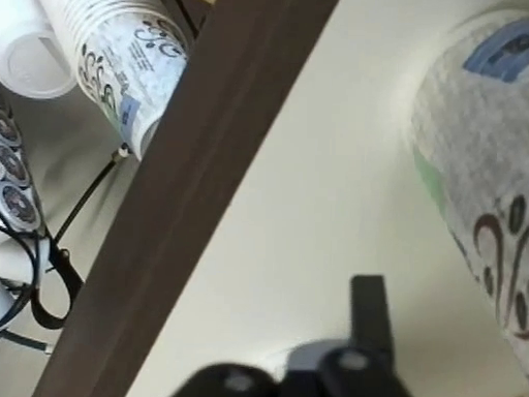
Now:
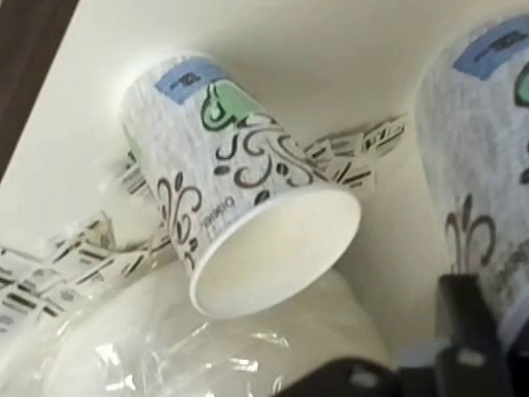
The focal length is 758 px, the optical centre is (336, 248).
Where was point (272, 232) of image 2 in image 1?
out of view
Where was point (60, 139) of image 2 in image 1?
out of view
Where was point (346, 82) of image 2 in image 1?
[504, 352]
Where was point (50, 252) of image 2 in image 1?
out of view
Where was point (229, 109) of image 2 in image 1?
out of view
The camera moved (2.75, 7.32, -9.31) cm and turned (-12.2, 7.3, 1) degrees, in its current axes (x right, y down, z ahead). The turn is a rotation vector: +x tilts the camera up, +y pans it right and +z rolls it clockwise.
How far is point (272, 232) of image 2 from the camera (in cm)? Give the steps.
Same point in image 1: out of view, so can't triangulate
Estimated depth ≈ 32.1 cm
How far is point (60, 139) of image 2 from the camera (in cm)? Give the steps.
Same point in image 1: out of view, so can't triangulate
Estimated depth ≈ 37.1 cm
